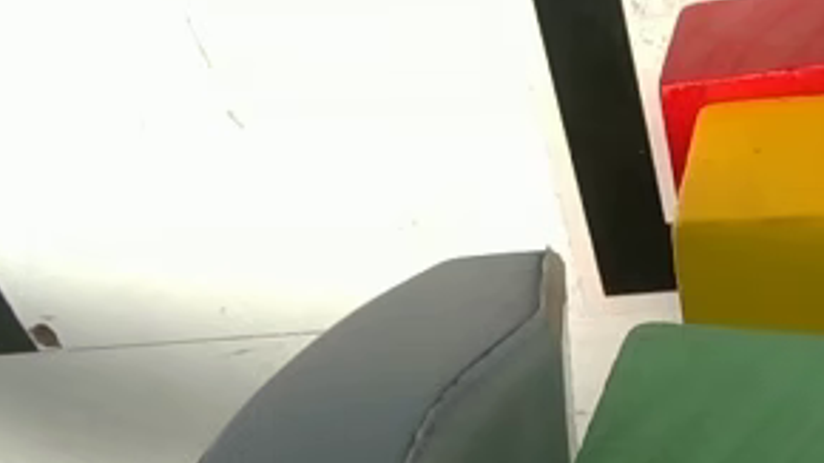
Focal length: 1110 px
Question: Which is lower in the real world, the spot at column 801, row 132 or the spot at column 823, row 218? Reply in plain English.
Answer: The spot at column 801, row 132 is lower.

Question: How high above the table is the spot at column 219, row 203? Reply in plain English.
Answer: Its height is 0.000 m.

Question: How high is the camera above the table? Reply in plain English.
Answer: It's 0.219 m up.

